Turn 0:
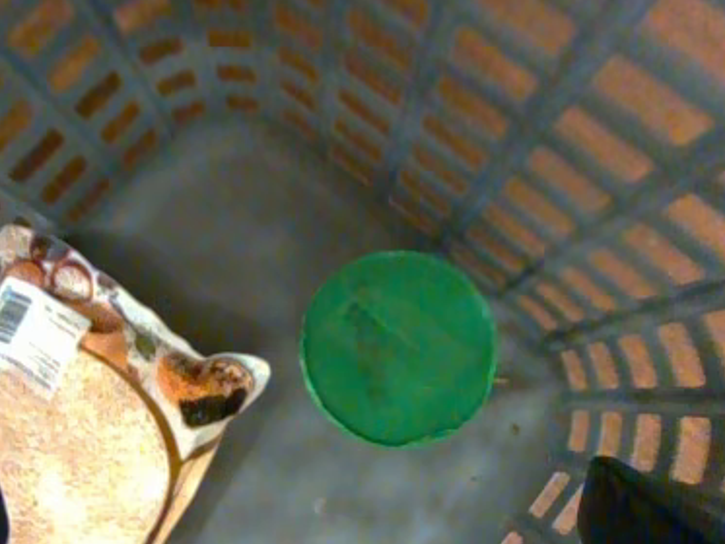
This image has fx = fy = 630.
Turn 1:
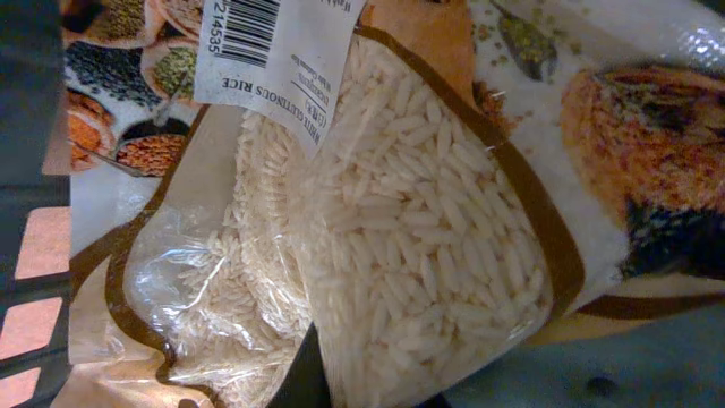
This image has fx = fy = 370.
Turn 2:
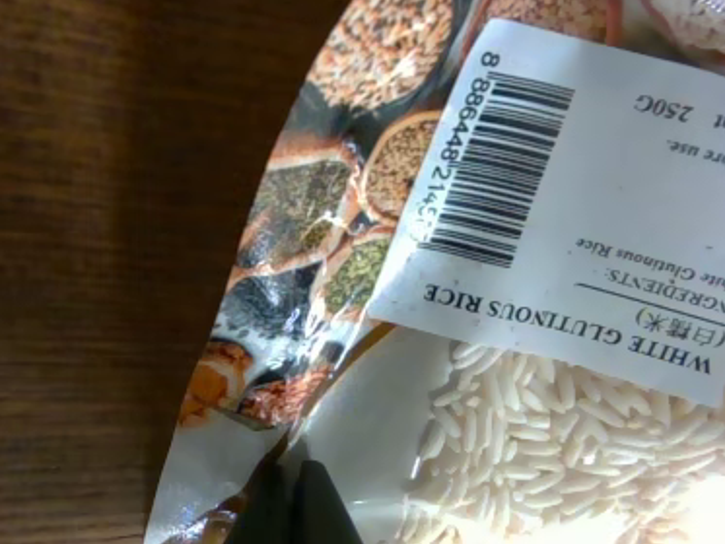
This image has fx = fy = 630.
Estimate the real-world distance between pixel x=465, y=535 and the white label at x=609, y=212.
around 48 mm
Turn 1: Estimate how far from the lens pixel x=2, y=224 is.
around 87 mm
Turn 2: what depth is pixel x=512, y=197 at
around 82 mm
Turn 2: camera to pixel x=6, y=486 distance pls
around 78 mm
